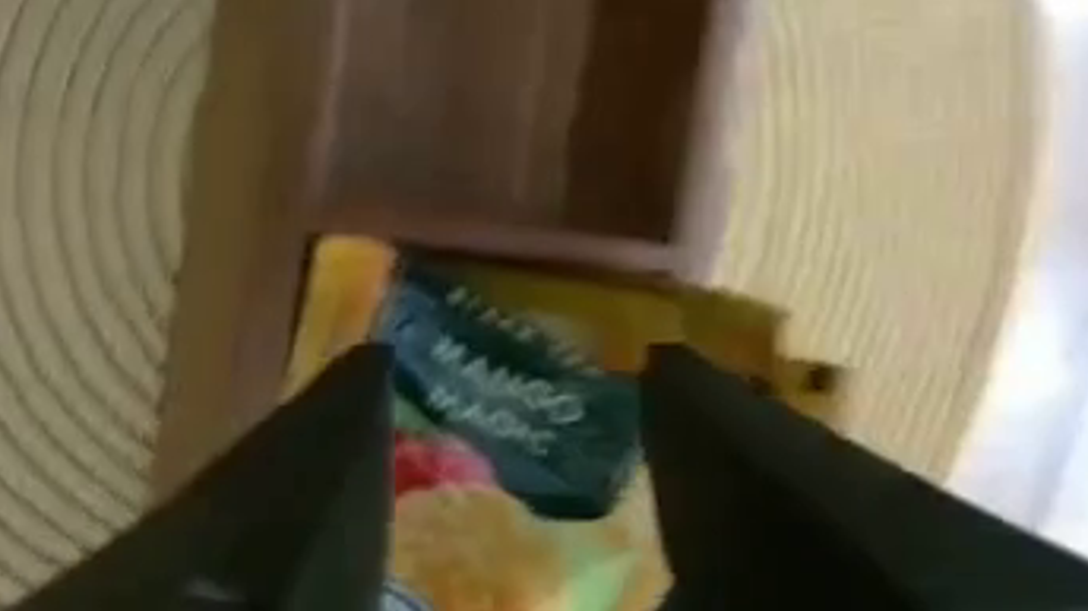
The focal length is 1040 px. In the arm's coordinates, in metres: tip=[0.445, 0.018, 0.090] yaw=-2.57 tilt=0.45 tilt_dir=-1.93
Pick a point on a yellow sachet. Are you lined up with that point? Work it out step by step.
Yellow sachet: pixel (479, 492)
Where the gripper would land: (408, 331)
Error right in the picture ≈ 0.008 m
Error up in the picture ≈ -0.022 m
Picture right, in the arm's axes = (cos(yaw), sin(yaw)) = (cos(-2.57), sin(-2.57)) = (-0.841, -0.541)
Picture up, in the arm's axes = (-sin(yaw), cos(yaw)) = (0.541, -0.841)
Move = error right × picture right + error up × picture up = 0.008 × (-0.841, -0.541) + (-0.022) × (0.541, -0.841) = (-0.019, 0.014) m
Target = tip + move = (0.445, 0.018) + (-0.019, 0.014) = (0.426, 0.032) m
Distance to move = √((-0.019)² + 0.014²) = 0.024 m
Lined up (within 0.02 m)? 0.024 ≥ 0.02, so no
